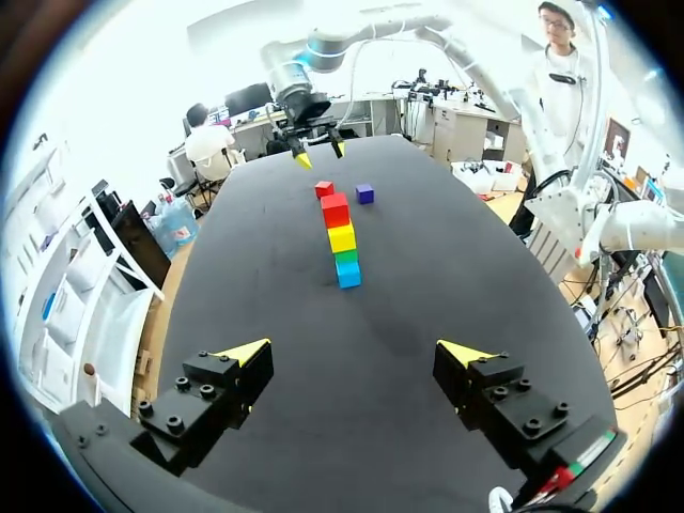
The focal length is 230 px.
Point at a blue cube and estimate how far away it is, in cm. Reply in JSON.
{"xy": [347, 271], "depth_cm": 30.6}
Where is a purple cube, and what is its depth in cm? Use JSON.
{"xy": [364, 191], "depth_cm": 44.8}
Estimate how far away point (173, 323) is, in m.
0.293
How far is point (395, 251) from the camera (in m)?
0.367
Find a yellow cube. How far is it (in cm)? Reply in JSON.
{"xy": [343, 241], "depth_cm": 27.7}
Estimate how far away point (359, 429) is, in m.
0.193
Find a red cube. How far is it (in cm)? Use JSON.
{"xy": [336, 207], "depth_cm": 26.0}
